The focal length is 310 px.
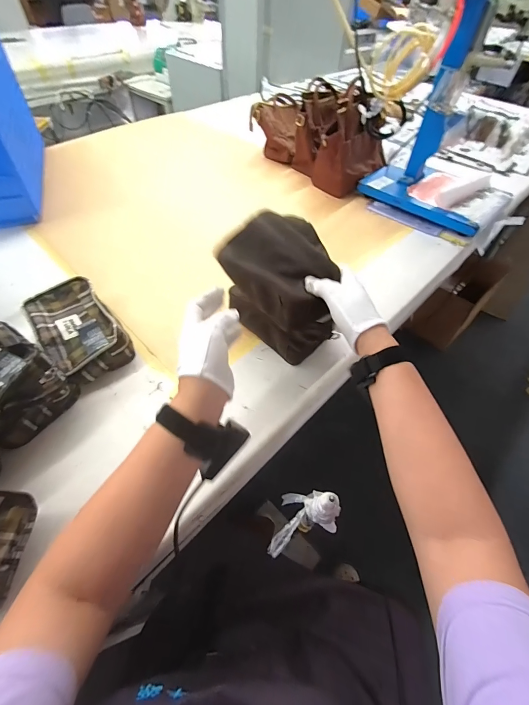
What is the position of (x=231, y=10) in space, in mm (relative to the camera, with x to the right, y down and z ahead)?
(-154, -1586, 1447)

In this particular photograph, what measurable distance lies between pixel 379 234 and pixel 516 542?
1245 mm

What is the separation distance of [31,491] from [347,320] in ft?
1.53

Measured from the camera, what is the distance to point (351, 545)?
1.04 m

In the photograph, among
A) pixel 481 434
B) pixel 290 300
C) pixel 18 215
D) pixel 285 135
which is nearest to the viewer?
pixel 290 300

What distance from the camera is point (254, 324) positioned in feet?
1.81

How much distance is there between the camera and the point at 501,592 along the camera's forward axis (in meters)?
0.24

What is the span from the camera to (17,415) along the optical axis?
0.42 metres

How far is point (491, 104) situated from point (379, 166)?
101.7 cm

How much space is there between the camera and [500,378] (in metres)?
1.53

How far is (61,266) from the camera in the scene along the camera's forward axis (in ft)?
2.43

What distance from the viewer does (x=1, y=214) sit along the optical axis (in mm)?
778

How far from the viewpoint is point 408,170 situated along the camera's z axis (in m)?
0.91

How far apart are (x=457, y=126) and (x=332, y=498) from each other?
36.49 inches

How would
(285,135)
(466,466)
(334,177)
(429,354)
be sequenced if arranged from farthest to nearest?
(429,354) → (285,135) → (334,177) → (466,466)

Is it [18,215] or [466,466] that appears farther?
[18,215]

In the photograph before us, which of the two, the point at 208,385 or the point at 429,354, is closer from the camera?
the point at 208,385

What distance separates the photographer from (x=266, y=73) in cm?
154.3

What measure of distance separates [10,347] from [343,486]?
104.2 cm

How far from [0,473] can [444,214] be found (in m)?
1.04

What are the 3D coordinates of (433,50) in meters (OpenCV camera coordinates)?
(0.354, -0.634, 0.656)

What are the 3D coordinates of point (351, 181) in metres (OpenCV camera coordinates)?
(0.261, -0.517, 0.943)
